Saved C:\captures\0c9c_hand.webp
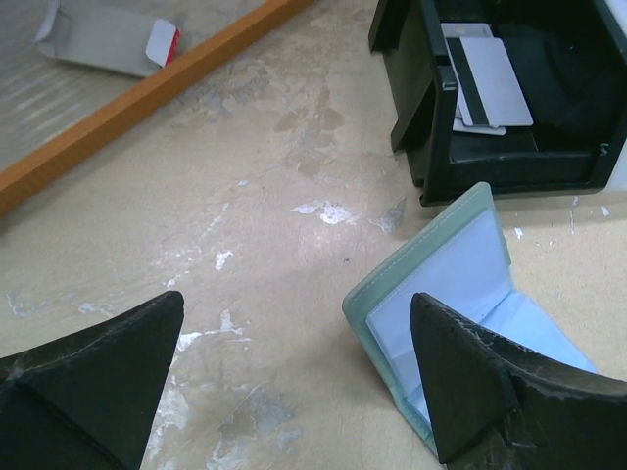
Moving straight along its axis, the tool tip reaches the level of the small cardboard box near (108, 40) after 19 centimeters.
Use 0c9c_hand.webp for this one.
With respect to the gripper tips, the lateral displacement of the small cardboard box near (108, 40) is 13 centimeters to the left.
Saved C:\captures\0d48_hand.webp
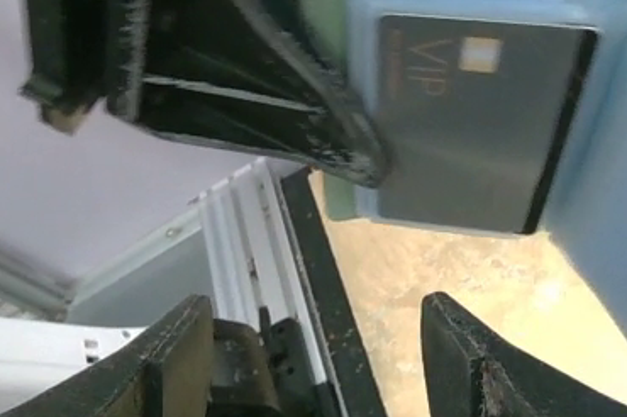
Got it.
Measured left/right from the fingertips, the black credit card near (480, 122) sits 5 centimeters to the right.
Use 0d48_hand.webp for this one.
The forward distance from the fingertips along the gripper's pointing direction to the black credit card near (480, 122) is 6 centimeters.
